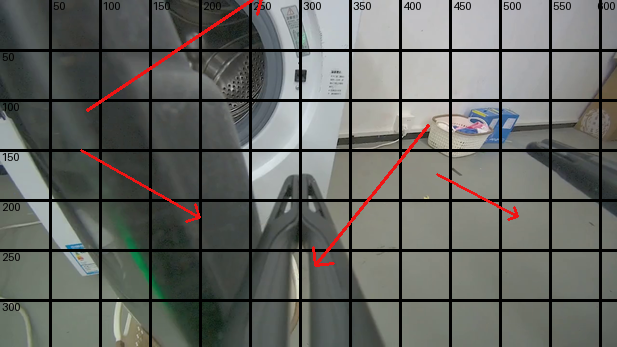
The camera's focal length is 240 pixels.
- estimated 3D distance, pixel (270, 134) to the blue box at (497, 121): 56 inches
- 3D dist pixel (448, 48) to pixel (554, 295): 41 inches
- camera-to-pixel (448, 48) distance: 43 inches
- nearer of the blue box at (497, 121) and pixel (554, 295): pixel (554, 295)
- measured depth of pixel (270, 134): 20 inches
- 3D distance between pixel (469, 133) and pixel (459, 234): 25 inches
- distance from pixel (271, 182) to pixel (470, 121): 50 inches
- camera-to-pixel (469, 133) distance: 47 inches
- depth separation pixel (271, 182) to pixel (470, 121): 29 inches
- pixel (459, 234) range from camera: 32 inches
